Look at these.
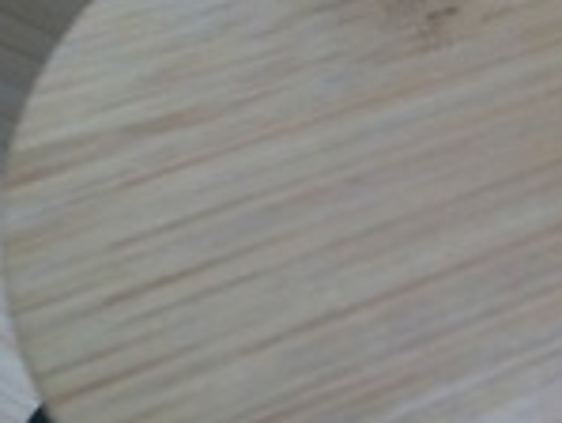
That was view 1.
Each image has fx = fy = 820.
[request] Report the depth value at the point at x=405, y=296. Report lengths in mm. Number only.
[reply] 63
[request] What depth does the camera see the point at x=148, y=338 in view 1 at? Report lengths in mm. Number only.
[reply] 64
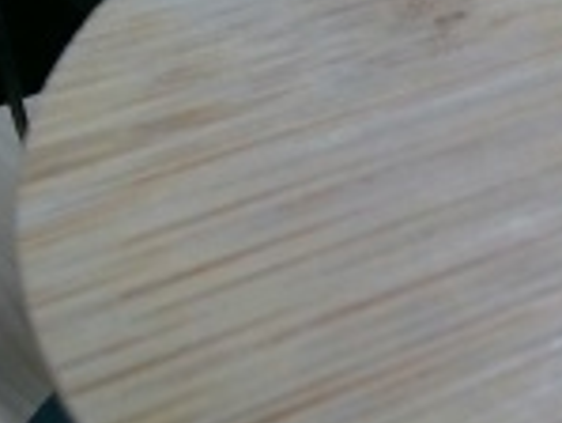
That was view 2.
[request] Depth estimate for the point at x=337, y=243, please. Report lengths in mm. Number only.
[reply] 66
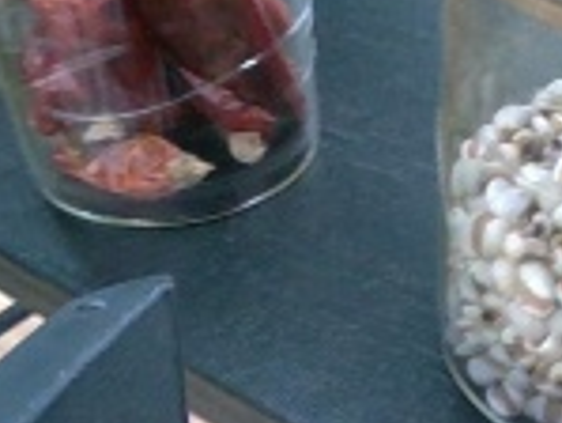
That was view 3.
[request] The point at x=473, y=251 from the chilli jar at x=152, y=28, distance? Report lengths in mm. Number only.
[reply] 80
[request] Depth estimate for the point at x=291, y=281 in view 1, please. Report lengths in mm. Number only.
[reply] 65
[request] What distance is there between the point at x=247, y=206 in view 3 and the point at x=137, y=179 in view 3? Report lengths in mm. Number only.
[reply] 23
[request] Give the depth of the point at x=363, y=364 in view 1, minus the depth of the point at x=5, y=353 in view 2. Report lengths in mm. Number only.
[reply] -369
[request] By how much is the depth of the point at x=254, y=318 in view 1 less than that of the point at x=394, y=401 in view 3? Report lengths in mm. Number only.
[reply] 71
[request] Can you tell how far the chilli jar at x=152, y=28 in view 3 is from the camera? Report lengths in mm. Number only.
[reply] 164
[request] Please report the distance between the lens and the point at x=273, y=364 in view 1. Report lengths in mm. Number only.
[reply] 61
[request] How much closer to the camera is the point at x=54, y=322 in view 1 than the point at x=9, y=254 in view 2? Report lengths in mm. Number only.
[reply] 423
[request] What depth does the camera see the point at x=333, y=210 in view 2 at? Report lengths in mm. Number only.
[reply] 68
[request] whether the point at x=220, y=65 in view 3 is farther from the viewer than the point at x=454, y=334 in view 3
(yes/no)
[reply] yes
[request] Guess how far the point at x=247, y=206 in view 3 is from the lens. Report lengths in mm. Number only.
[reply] 184
